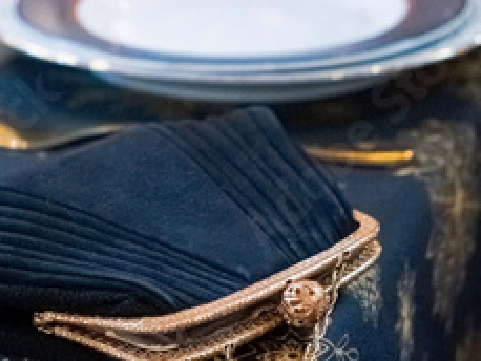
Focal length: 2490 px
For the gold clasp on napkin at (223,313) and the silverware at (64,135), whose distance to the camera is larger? Farther: the silverware
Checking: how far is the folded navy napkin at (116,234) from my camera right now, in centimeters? Approximately 90.5 centimeters.
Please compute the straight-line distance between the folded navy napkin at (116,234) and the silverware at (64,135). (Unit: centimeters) It's about 15.4 centimeters.
